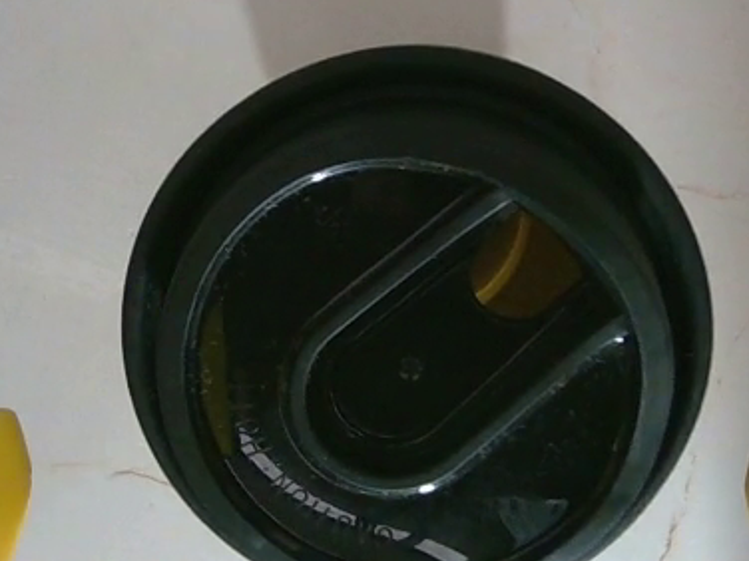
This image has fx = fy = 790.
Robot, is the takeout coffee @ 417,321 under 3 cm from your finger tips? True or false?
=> true
